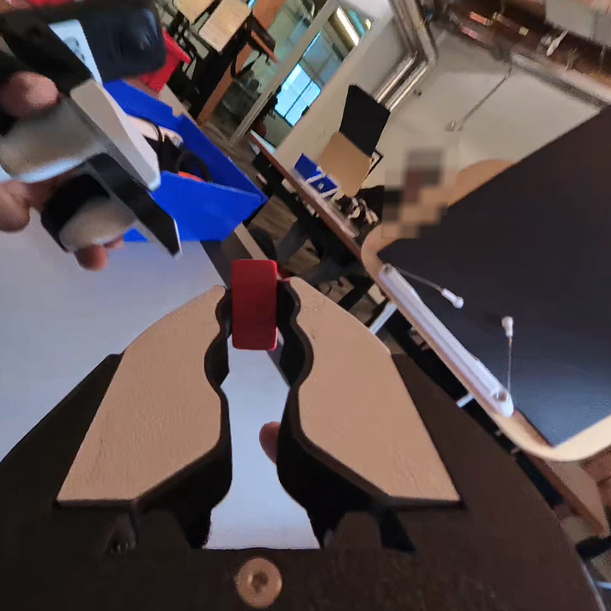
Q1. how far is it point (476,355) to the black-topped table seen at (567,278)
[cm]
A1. 13.3

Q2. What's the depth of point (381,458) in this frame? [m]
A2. 0.071

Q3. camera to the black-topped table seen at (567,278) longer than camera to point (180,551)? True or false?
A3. true

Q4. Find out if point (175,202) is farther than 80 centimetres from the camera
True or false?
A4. false

